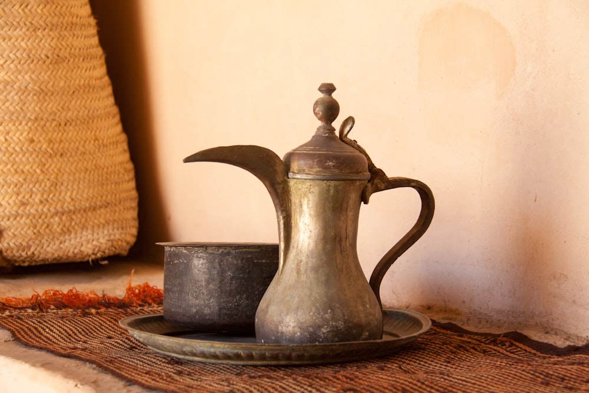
> Width of the dallah coffee pot at (x=321, y=233) please. Use m. Roughly is fine.
Around 0.3 m
> Could a parallel gripper set to 0.14 m close around the pot handle at (x=383, y=185)? Answer yes or no.
Yes
> From the dark metal cup at (x=215, y=284), how far is the round metal tray at (x=272, y=353), in m? Roughly is fine.
Around 0.2 m
> Measured side to side, is the pot lid at (x=326, y=148) larger than 0.1 m? Answer yes or no.
No
> Determine the length of the pot handle at (x=383, y=185). Use m. Roughly is fine.
Around 0.2 m
> what is distance of the dark metal cup to the camera
Use m. Roughly is fine.
Around 1.3 m
> What is the true length of the round metal tray, not its size in pixels, in m? Roughly is fine.
Around 0.3 m
